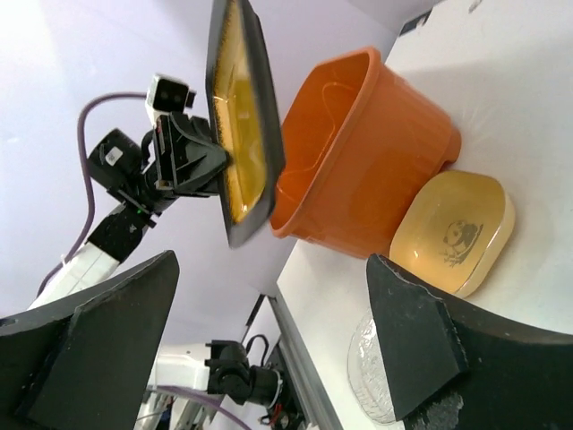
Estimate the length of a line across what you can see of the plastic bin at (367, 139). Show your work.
Actual size ≈ 23.4 cm
Opposite edges: (296, 236), (406, 83)
Size in pixels = sqrt((406 - 296)^2 + (236 - 83)^2) = 188 px
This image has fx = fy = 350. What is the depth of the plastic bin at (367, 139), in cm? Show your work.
Depth = focal length * actual size / size in pixels = 350 * 23.4 / 188 = 43.6 cm
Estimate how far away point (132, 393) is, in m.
0.106
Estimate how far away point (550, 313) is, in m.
0.284
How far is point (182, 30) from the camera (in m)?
0.752
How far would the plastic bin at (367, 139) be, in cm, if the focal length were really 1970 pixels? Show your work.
Depth = focal length * actual size / size in pixels = 1970 * 23.4 / 188 = 245.2 cm
